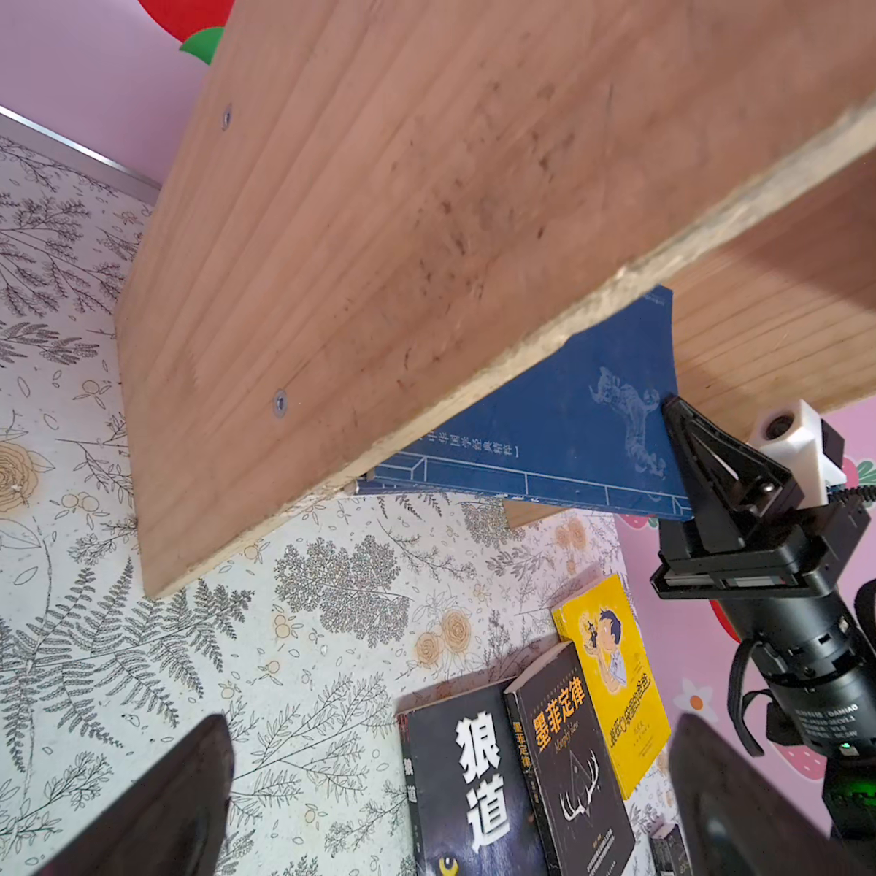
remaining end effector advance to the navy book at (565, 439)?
I'd say 13.2 cm.
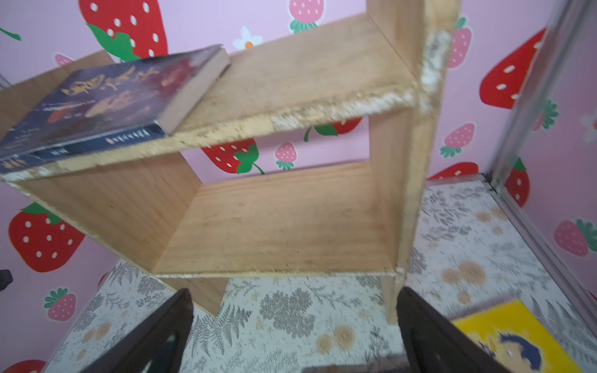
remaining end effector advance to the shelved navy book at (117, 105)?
I'd say 13.1 cm.
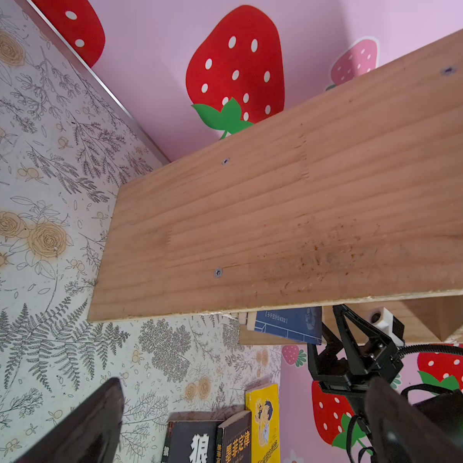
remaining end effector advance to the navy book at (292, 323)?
I'd say 17.3 cm.
